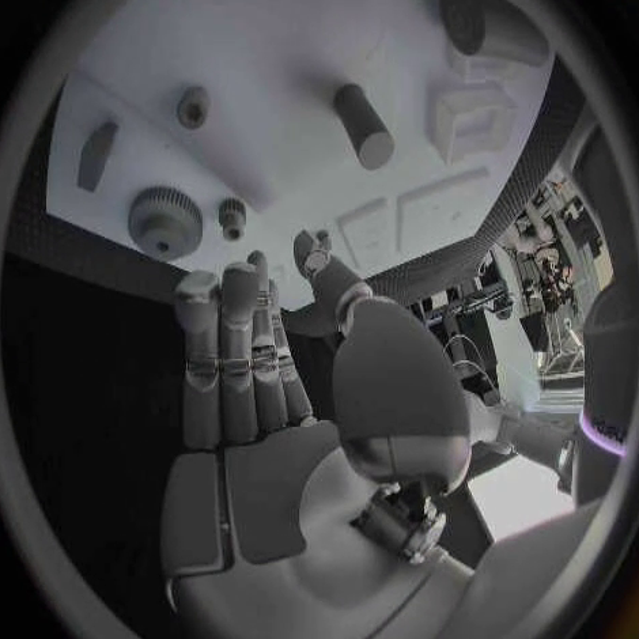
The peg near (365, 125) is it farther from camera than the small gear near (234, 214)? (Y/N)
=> N.
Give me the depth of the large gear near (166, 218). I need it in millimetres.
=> 94 millimetres.
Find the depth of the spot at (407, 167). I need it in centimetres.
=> 12.4 centimetres.
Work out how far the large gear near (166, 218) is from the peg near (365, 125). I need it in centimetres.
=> 13.0 centimetres.
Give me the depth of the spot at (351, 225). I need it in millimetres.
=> 174 millimetres.
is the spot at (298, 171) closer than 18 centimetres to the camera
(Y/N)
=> Y.
